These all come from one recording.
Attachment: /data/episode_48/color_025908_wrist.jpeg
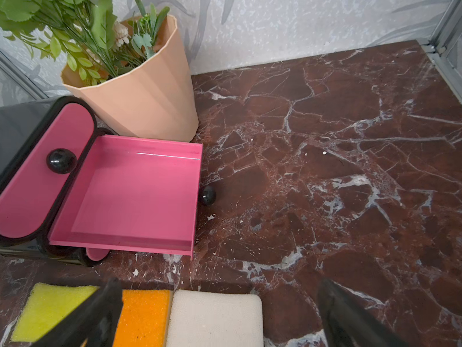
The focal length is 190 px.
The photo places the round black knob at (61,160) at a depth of 22.1 centimeters.
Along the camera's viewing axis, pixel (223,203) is 33.3 centimeters out.
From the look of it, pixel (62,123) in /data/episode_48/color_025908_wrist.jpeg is 24.0 centimeters from the camera.
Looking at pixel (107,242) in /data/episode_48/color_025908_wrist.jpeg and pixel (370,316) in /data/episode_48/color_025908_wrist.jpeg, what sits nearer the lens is pixel (370,316) in /data/episode_48/color_025908_wrist.jpeg.
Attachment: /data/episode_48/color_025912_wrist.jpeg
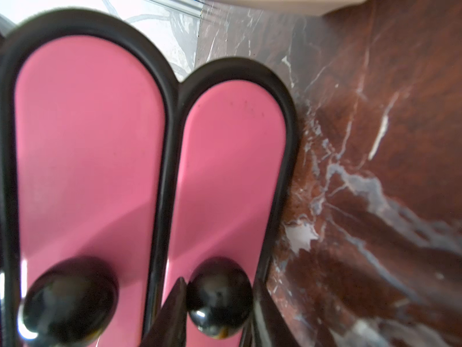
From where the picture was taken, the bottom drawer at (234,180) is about 9.0 centimeters away.
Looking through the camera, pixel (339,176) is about 8.1 centimeters away.
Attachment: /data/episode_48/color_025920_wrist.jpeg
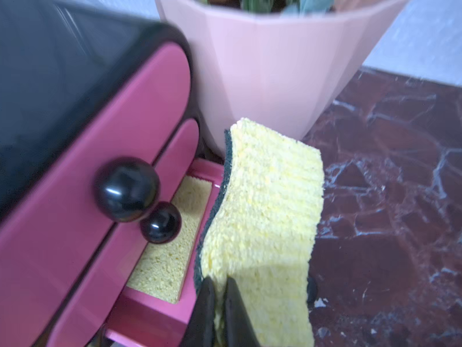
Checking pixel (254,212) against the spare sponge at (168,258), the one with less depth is pixel (254,212).
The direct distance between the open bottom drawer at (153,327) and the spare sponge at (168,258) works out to 5.5 centimeters.
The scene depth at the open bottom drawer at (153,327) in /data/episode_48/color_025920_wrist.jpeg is 17.0 centimeters.
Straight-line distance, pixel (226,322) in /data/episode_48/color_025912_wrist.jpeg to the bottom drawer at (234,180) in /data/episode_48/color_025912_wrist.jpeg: 5.4 centimeters.
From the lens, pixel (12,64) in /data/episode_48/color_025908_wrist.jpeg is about 59.7 centimeters away.
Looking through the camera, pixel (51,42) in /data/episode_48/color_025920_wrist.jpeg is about 8.7 centimeters away.
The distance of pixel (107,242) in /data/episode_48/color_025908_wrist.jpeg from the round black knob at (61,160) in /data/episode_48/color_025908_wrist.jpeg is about 11.4 centimeters.
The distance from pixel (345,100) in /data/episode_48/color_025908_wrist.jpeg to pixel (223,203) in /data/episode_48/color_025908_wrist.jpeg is 30.6 centimeters.
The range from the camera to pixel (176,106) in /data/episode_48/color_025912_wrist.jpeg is 7.7 centimeters.
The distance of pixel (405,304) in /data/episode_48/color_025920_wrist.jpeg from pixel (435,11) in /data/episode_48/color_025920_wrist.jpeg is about 40.8 centimeters.
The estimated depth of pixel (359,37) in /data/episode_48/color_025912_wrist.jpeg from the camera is 8.0 centimeters.
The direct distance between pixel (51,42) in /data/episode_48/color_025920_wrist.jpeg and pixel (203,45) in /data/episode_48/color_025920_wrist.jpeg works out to 8.3 centimeters.
